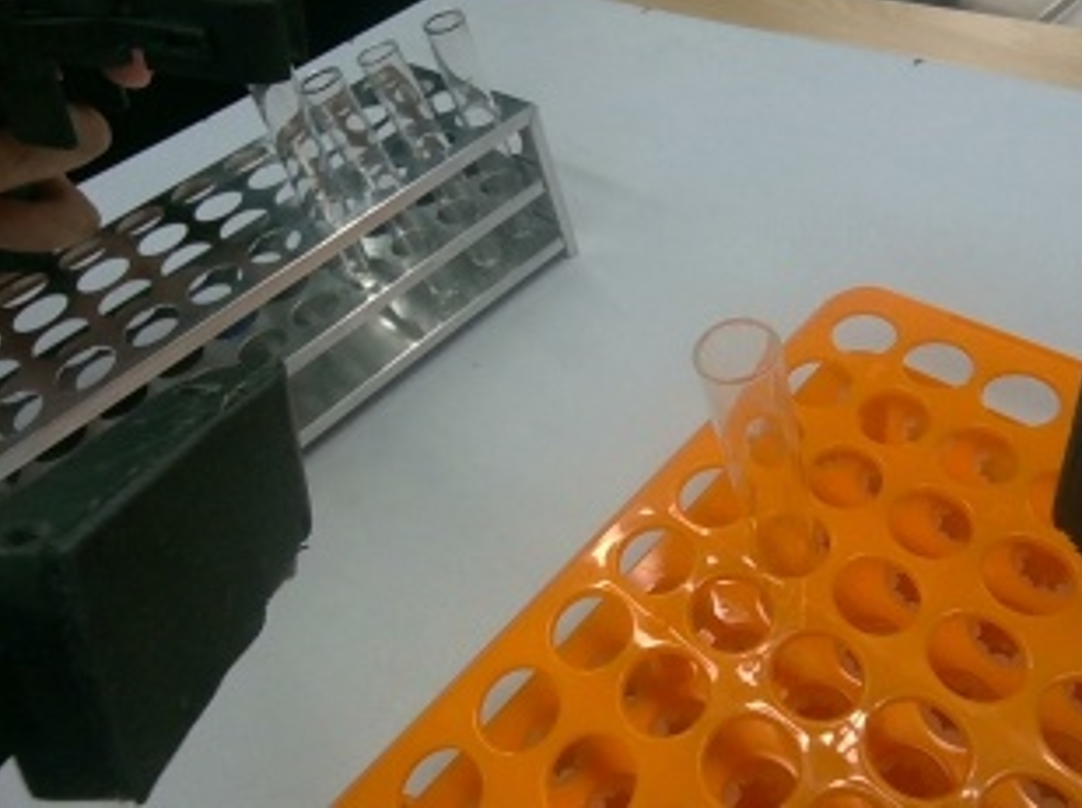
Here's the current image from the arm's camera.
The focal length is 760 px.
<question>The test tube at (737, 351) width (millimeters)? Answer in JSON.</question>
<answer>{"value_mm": 14}</answer>
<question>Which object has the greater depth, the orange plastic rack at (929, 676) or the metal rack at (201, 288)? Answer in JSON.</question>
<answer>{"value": "metal rack"}</answer>
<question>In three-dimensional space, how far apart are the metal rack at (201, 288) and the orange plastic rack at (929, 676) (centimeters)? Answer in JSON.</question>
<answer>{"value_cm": 24.6}</answer>
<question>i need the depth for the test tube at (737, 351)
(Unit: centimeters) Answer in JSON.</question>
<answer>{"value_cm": 13.3}</answer>
